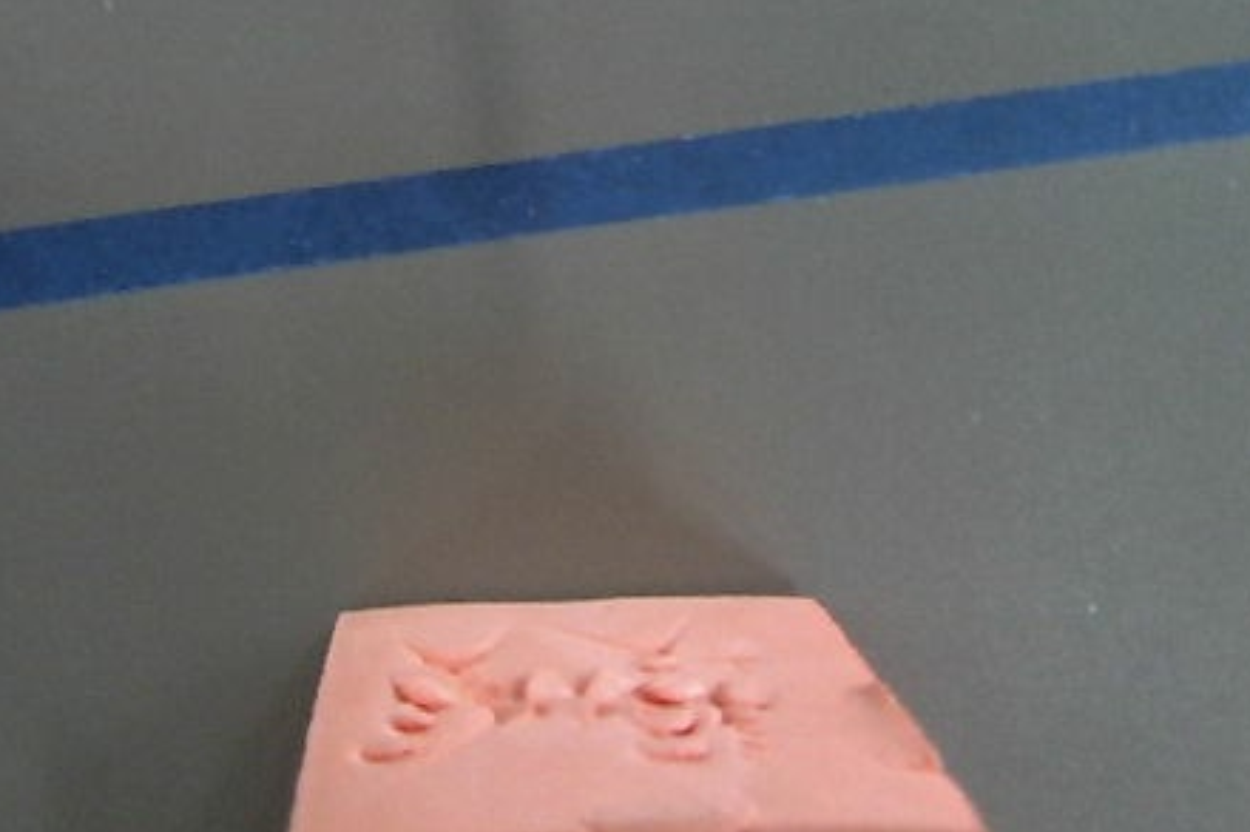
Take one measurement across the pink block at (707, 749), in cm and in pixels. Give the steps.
Real span: about 6.1 cm
Opposite edges: (308, 749), (933, 749)
Apparent span = 933 - 308 = 625 px
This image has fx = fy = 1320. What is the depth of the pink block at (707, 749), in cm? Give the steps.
Distance from the camera = focal length * real span / apparent span = 1320 * 6.1 / 625 = 12.9 cm
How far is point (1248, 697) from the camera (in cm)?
17.7
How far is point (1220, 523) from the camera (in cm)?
17.6
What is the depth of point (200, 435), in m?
0.166
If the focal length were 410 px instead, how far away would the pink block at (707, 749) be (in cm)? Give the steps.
Distance from the camera = focal length * real span / apparent span = 410 * 6.1 / 625 = 4.0 cm
